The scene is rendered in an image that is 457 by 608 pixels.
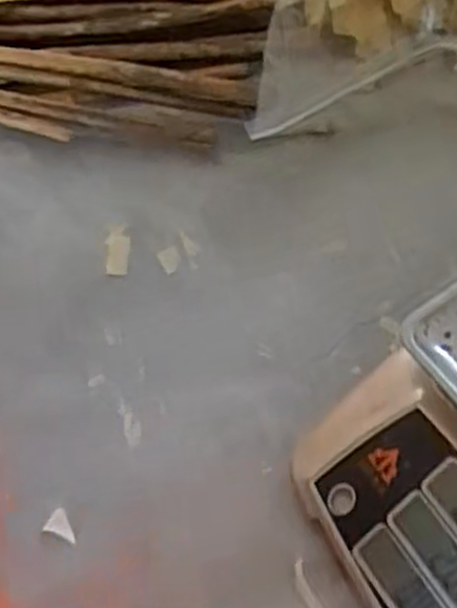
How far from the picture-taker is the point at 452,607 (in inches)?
17.81

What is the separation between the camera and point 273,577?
0.516m

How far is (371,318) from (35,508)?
276 mm

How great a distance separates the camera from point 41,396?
2.010 feet

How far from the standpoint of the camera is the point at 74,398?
607 millimetres

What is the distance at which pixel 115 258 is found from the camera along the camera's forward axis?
0.674 metres

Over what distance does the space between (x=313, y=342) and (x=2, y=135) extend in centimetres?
37.5

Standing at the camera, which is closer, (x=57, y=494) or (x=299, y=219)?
(x=57, y=494)

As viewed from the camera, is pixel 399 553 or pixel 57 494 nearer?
pixel 399 553

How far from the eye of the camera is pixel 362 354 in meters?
0.596

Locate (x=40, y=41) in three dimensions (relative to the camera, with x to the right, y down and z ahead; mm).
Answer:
(-188, -265, 801)

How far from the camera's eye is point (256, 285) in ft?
2.079

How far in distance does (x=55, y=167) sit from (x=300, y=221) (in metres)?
0.240

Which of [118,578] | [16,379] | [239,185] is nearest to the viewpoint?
[118,578]

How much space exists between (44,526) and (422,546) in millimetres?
254

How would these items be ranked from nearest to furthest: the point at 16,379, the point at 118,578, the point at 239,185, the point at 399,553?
1. the point at 399,553
2. the point at 118,578
3. the point at 16,379
4. the point at 239,185

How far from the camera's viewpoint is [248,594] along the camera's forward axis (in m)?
0.515

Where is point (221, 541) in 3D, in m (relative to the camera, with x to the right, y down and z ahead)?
(-0.003, 0.155, 0.536)

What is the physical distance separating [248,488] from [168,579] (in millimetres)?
75

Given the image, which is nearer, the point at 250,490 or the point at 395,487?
the point at 395,487

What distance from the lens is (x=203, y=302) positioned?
25.14 inches

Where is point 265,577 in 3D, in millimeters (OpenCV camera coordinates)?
(25, 173, 517)

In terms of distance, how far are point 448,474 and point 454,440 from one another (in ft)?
0.066
